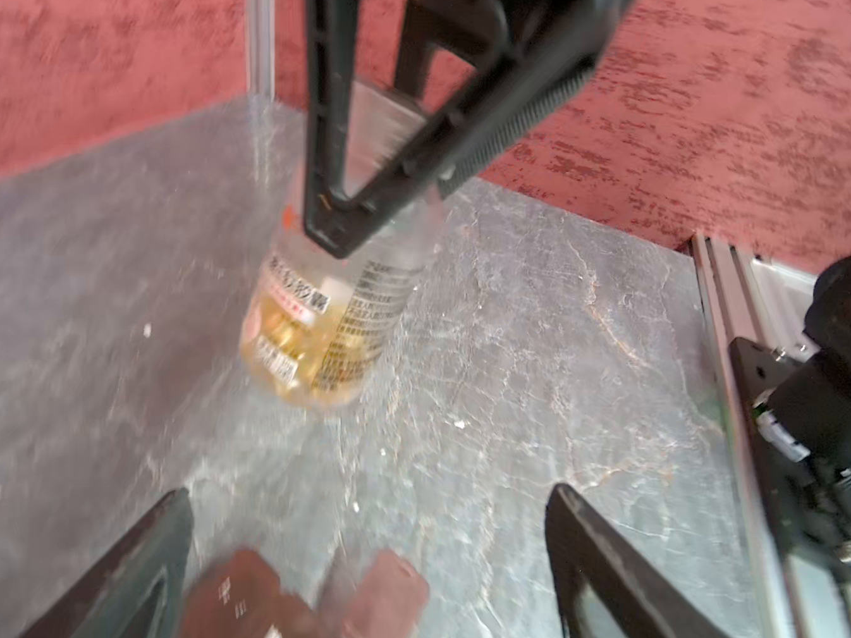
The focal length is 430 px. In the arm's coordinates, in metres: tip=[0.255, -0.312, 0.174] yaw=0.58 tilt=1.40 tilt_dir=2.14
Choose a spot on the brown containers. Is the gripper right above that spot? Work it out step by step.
Brown containers: pixel (238, 592)
Where the gripper would land: below the image
Gap right in the image ≈ -0.042 m
Gap up in the image ≈ 0.030 m
Image right, in the arm's axes = (cos(yaw), sin(yaw)) = (cos(0.58), sin(0.58)) = (0.836, 0.548)
Image up, in the arm's axes = (-sin(yaw), cos(yaw)) = (-0.548, 0.836)
Move = gap right × image right + gap up × image up = -0.042 × (0.836, 0.548) + 0.030 × (-0.548, 0.836) = (-0.052, 0.002) m
Target = tip + move = (0.255, -0.312) + (-0.052, 0.002) = (0.203, -0.310) m
Length of the move = √((-0.052)² + 0.002²) = 0.052 m
Lined up (within 0.02 m)? 0.052 ≥ 0.02, so no
